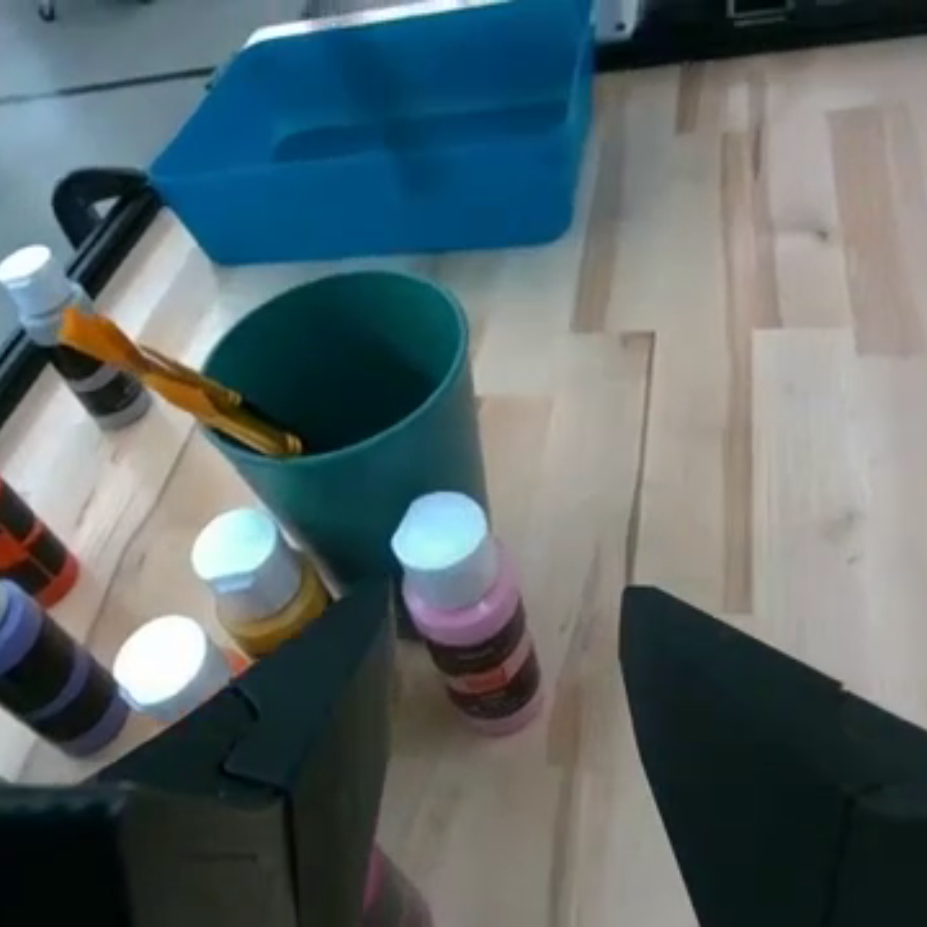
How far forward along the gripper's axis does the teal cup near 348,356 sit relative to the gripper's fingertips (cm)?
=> 19.4 centimetres
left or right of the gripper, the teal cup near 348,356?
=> left
